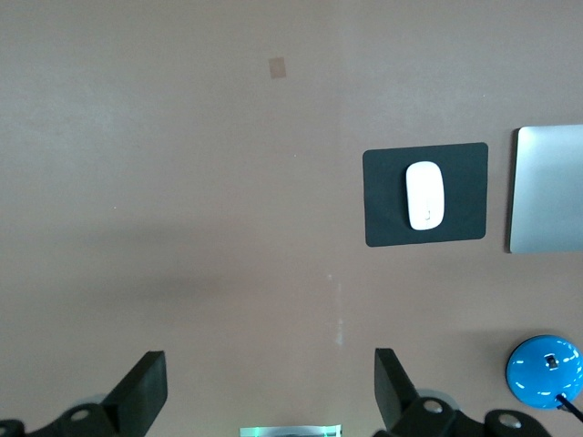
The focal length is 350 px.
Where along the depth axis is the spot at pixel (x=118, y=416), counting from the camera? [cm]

11.3

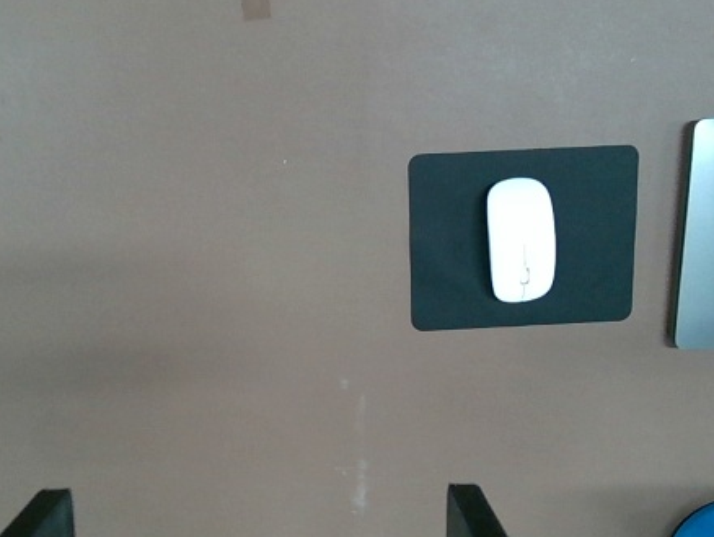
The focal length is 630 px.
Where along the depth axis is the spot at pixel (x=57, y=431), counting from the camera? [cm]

58.0

